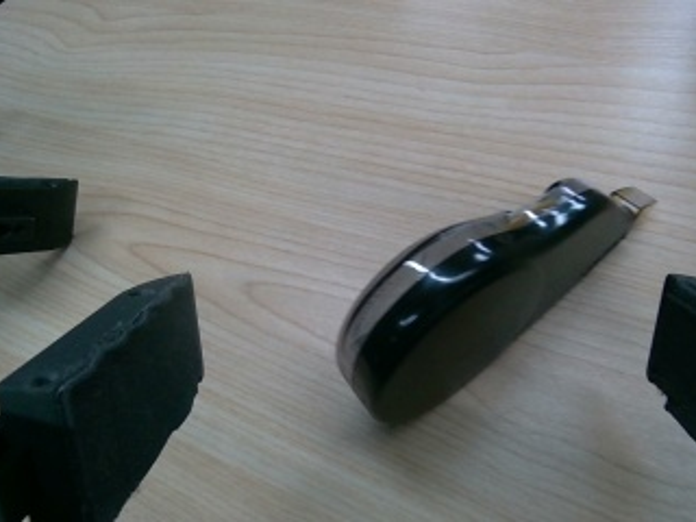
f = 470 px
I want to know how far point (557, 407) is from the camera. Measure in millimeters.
110 mm

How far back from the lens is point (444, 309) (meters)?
0.081 m

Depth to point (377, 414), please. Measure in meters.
0.096 m

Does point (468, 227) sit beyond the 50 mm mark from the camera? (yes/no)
Yes

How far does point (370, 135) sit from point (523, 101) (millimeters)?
57 mm

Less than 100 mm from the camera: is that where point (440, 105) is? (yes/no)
No

